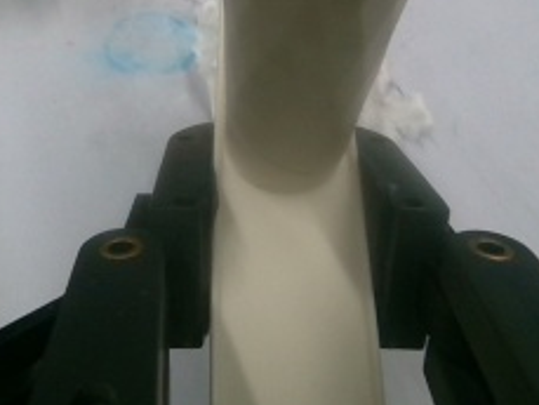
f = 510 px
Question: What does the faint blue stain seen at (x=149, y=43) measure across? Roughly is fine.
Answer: 48mm.

